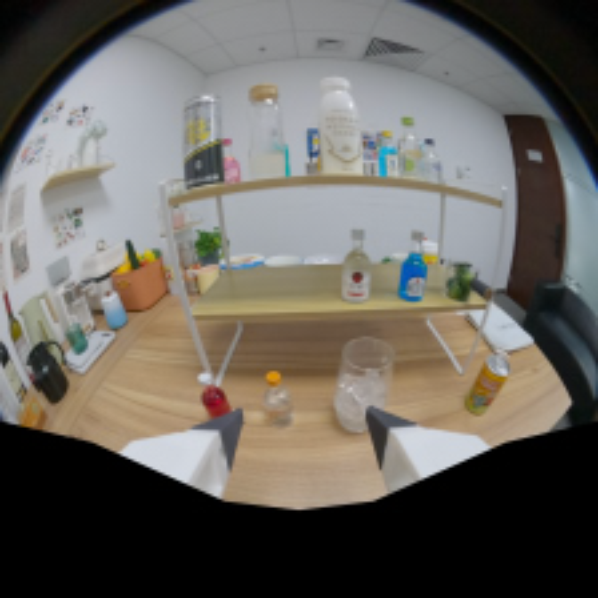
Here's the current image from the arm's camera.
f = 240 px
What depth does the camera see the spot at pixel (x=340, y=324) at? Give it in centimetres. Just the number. 55.9
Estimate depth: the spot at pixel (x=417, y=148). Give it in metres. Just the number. 0.217
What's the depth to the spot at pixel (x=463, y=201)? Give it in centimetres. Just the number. 177.1
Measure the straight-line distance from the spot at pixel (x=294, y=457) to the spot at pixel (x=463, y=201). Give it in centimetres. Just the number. 257.0
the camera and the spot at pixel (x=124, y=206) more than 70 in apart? no
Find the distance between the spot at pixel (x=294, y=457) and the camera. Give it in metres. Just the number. 0.265
